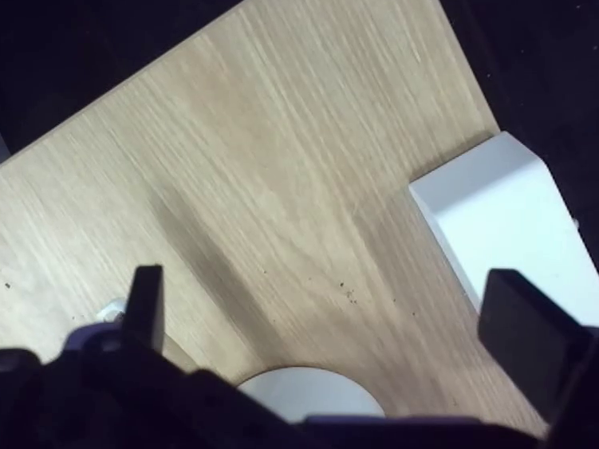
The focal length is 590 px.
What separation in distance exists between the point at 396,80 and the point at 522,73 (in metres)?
0.872

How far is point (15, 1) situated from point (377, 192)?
939 mm

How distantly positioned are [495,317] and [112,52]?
43.25 inches

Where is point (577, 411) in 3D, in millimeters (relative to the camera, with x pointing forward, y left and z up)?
(97, -42, -28)

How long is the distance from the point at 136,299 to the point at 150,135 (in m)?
0.304

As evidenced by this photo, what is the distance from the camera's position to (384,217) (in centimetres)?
45.9

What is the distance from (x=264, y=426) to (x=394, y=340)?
1.396ft

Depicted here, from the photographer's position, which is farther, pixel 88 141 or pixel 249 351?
pixel 249 351

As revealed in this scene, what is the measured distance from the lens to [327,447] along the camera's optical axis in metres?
0.081

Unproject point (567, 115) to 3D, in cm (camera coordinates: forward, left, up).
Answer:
(124.1, -52.2, 21.7)

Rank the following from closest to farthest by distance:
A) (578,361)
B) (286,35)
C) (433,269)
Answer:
1. (578,361)
2. (286,35)
3. (433,269)

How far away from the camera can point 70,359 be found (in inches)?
4.41

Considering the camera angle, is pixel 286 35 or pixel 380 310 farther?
pixel 380 310

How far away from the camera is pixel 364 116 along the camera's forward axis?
1.409 ft

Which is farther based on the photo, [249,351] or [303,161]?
[249,351]

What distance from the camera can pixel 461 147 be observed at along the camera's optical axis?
44.6 centimetres

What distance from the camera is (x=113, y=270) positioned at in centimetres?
44.7

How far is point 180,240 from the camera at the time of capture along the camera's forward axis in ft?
1.459

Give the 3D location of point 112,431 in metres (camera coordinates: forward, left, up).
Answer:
(0.113, 0.037, -0.041)

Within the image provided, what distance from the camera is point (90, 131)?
0.409 metres

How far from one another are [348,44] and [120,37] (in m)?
0.825

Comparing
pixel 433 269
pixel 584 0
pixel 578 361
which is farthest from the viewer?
pixel 584 0

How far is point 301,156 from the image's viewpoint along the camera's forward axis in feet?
1.424
